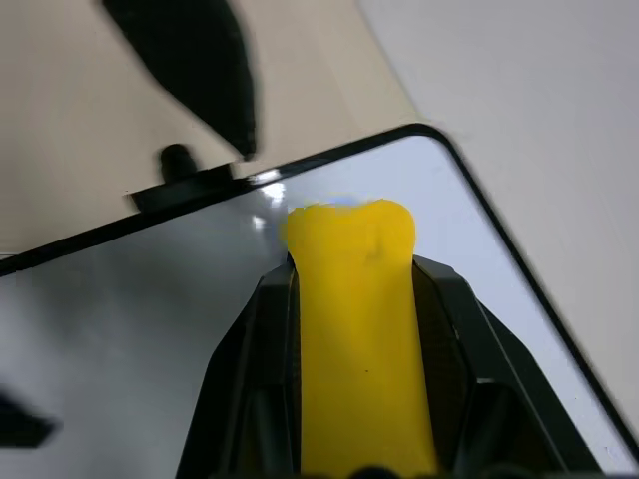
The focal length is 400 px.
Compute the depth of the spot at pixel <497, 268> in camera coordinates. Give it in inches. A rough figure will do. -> 5 inches
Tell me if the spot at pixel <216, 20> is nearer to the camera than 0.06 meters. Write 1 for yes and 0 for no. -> 0
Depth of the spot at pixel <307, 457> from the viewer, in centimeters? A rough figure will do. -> 7 centimeters
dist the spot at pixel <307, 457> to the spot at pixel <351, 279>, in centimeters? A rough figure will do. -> 4 centimeters
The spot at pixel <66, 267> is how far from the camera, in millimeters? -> 105 millimeters
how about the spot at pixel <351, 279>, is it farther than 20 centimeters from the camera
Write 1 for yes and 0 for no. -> 0
